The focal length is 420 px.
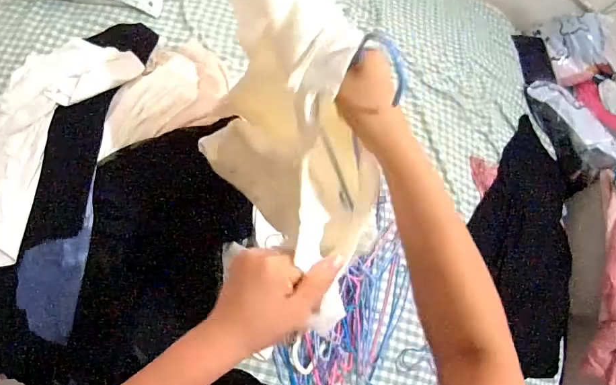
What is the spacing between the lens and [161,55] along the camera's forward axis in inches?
36.99

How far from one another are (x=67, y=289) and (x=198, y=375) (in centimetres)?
48.4

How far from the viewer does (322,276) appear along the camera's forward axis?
0.33 metres

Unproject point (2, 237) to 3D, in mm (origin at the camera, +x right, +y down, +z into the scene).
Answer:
(-580, 72, 633)

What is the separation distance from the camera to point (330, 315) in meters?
0.77

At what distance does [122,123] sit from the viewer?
754 mm

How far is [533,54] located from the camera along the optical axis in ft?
5.23

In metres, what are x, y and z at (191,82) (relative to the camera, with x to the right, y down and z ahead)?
(-0.251, -0.250, 0.879)

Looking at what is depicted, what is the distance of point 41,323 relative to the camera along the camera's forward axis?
0.63 m

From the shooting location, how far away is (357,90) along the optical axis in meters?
0.35

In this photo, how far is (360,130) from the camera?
35.8cm

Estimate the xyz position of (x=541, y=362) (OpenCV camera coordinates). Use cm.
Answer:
(76.3, 49.0, 107.9)

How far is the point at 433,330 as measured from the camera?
356 millimetres
